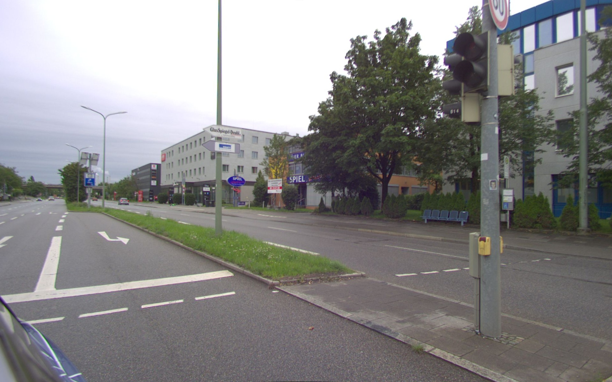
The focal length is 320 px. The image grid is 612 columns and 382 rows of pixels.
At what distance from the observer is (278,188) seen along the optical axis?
34.6 metres

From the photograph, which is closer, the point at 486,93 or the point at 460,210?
the point at 486,93

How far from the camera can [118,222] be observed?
20.0 metres

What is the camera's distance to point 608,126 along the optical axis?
45.1 ft

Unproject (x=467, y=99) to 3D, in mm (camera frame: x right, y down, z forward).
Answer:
(1864, -993, 3571)

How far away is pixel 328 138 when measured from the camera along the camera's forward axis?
998 inches

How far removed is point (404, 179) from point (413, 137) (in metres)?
23.8

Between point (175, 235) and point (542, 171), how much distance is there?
23764 mm

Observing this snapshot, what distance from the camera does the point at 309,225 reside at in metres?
20.7

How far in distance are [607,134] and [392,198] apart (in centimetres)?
1092

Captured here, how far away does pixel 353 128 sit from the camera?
78.9ft

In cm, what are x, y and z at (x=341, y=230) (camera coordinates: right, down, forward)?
(222, 218, 1769)

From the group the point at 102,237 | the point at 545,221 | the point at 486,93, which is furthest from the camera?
the point at 545,221

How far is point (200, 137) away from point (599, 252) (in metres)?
68.4

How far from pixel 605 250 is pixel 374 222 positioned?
12.2 metres

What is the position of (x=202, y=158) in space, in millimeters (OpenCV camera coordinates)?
(-20931, -6447, 67701)

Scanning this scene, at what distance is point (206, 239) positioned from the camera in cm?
893

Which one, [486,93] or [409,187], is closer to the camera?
[486,93]

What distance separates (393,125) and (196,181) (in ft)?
190

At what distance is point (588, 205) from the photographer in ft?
66.8

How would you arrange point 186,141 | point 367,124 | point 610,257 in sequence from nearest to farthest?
point 610,257 < point 367,124 < point 186,141

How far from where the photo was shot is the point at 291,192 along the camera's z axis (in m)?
33.0

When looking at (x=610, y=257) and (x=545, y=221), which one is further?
(x=545, y=221)
